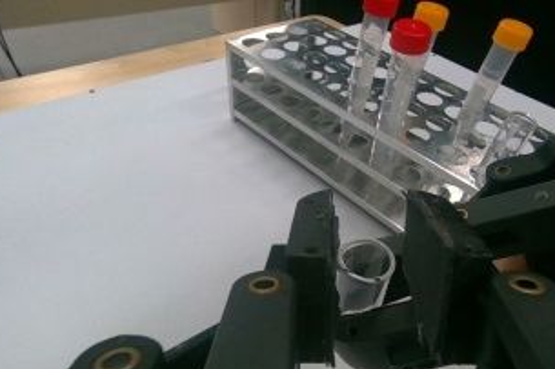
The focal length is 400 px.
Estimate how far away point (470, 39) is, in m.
1.060
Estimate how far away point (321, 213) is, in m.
0.097
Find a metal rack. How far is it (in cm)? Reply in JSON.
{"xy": [290, 60], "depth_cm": 30.1}
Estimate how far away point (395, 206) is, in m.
0.279
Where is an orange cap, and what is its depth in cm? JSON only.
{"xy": [512, 35], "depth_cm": 23.6}
